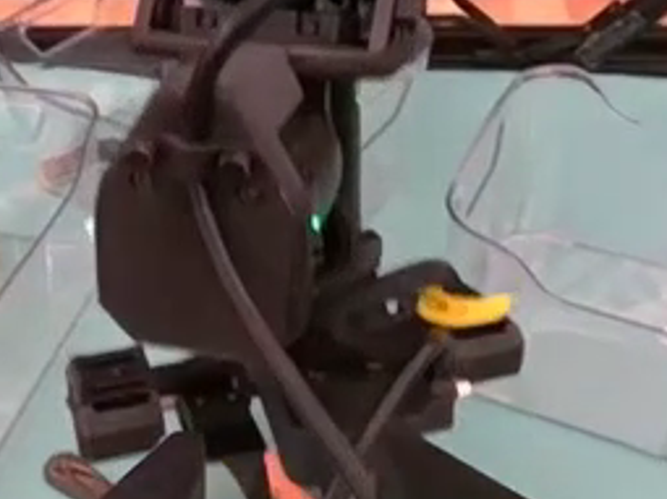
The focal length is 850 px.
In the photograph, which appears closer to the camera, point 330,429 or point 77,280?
point 330,429

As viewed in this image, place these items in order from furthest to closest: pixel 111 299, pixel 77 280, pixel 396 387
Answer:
pixel 77 280
pixel 396 387
pixel 111 299

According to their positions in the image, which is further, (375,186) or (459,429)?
(375,186)

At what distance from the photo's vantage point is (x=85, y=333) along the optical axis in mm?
468

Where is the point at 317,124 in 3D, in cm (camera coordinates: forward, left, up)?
(23.9, 0.5, 3.4)

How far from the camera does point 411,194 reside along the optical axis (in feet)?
1.895

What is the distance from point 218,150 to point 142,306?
4.8cm

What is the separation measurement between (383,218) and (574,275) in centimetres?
12.0

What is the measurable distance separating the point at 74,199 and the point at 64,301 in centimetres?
10.0

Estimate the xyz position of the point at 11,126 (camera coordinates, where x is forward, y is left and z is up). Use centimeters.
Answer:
(61.6, 24.2, 9.3)

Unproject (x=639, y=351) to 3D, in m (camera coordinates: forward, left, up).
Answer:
(0.439, -0.148, -0.051)

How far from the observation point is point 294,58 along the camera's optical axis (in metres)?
0.234

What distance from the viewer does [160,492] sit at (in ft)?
0.269

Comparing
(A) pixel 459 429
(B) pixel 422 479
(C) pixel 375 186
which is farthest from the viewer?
(C) pixel 375 186

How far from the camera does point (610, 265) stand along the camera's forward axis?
20.96 inches

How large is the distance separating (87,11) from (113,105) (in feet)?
0.523

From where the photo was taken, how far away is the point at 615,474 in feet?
1.365

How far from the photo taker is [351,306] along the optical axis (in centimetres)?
28.3

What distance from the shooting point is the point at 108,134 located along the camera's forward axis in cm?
61.1

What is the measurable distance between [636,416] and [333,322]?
220mm

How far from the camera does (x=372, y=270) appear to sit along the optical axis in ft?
0.975

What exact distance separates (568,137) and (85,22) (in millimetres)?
432
